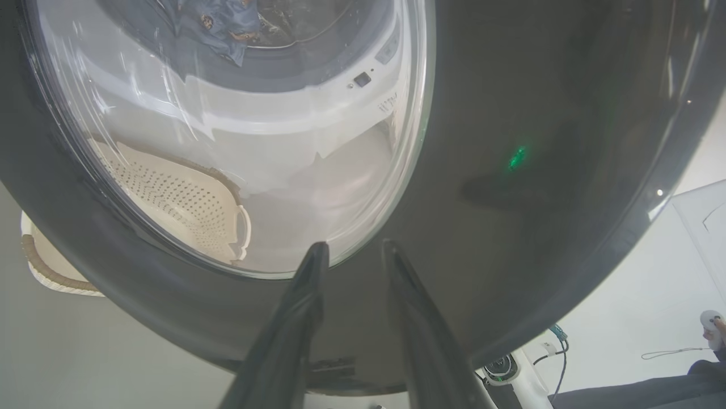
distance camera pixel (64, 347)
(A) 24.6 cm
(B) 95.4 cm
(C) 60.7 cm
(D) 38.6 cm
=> D
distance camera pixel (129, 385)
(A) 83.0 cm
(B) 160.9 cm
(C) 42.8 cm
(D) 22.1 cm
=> C
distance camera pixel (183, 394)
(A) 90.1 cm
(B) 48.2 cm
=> B
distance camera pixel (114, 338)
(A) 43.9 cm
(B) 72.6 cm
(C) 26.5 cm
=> A
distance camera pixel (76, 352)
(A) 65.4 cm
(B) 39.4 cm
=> B
